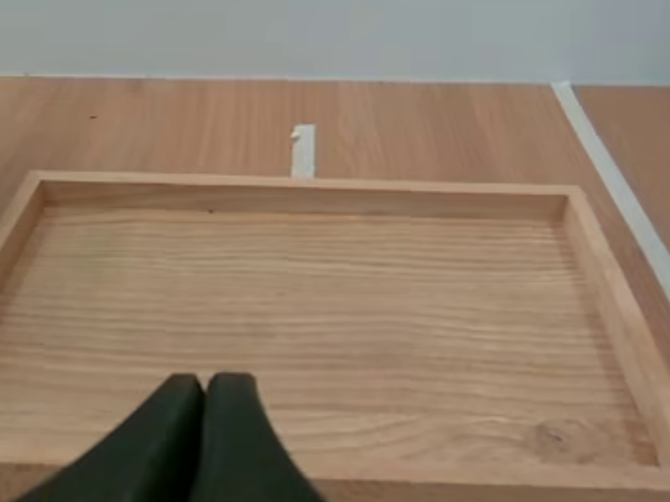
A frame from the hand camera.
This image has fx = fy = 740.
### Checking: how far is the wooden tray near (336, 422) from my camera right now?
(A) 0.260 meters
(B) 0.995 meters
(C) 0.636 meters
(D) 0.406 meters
A

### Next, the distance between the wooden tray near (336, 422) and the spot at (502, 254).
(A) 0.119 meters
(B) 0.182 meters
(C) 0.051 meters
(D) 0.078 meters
A

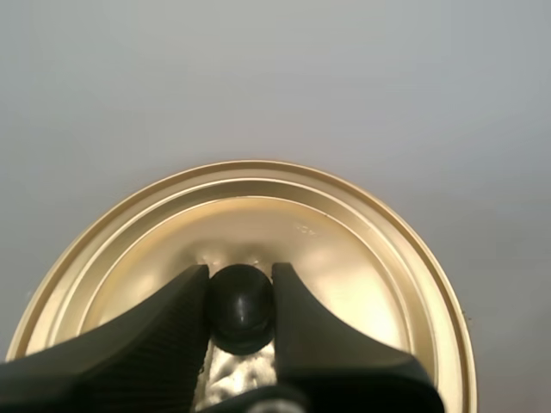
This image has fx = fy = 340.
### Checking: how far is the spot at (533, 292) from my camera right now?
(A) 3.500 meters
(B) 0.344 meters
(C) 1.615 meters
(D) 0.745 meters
B

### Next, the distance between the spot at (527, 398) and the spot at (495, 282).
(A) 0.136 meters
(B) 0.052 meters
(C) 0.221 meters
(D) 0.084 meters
C

